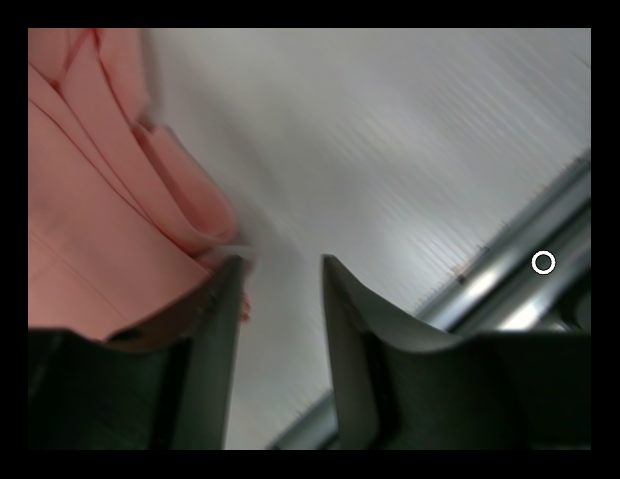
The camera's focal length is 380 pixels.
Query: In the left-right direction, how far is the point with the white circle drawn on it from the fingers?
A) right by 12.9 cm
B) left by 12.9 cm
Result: A
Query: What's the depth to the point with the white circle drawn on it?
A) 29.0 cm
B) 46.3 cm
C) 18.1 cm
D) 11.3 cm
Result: C
